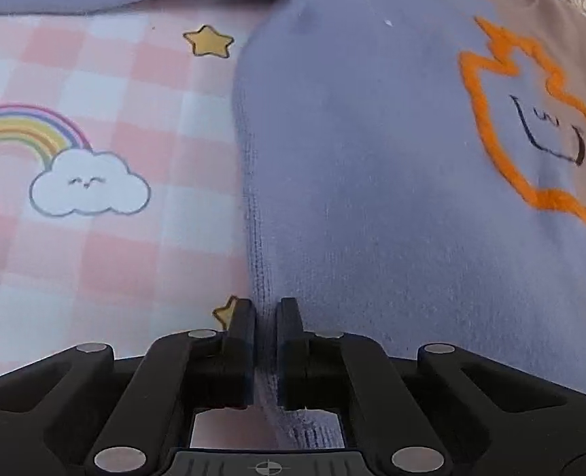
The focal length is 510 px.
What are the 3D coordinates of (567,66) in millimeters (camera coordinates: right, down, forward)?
(231, -137, 361)

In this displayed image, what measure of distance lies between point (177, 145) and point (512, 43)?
27.6 centimetres

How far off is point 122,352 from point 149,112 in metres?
0.104

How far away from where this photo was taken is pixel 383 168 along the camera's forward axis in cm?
21.6

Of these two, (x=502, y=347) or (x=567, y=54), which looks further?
(x=567, y=54)

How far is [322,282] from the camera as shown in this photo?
0.178 metres

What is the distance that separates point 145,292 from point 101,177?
0.049 meters

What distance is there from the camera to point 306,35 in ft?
0.823

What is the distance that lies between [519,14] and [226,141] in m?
0.318

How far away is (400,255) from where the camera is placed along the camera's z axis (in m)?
0.195

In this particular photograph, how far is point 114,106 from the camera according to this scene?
0.200 meters

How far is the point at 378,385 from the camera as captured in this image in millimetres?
83

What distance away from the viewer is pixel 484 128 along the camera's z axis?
0.266 meters

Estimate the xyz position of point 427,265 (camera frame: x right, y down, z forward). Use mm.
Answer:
(53, 11, 196)

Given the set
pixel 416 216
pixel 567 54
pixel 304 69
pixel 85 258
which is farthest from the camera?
pixel 567 54

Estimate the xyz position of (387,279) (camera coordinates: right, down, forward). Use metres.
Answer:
(0.035, 0.016, 0.187)

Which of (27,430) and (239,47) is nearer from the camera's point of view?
(27,430)

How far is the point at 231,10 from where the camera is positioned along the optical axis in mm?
257

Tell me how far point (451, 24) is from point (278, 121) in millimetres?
182

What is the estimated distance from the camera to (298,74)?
0.762ft

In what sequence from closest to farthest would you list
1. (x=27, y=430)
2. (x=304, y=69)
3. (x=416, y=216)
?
(x=27, y=430) < (x=416, y=216) < (x=304, y=69)

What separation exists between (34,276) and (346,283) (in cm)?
10.9

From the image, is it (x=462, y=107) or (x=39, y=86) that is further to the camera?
(x=462, y=107)
